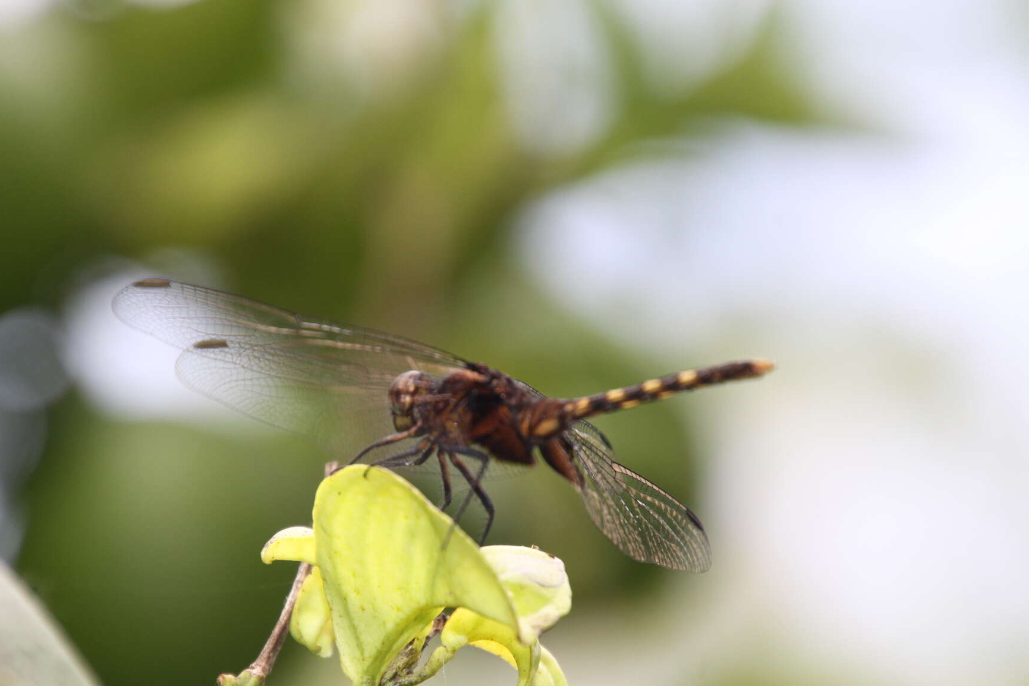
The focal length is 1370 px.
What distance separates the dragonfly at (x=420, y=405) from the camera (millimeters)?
about 89 mm
